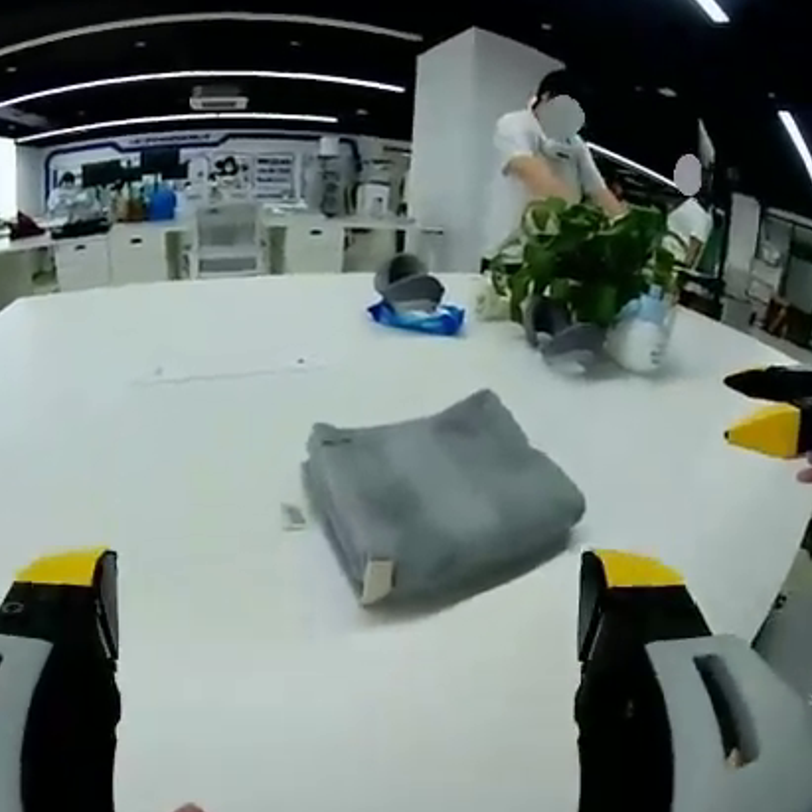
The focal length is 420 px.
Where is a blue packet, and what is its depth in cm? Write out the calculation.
Position in the image: (443, 321)
Edge pixels: (370, 315), (462, 321)
Size in the image = √((462 − 370)² + (321 − 315)²) = 92 px
True size ≈ 17.2 cm
Depth = focal length × true size ÷ size in the image = 420 × 17.2 ÷ 92 = 78.5 cm
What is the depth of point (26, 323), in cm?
68.3
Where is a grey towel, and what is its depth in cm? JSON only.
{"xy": [439, 502], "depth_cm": 28.9}
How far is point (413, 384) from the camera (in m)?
0.550
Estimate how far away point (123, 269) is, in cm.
235.1
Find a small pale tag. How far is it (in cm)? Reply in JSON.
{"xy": [376, 577], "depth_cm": 23.0}
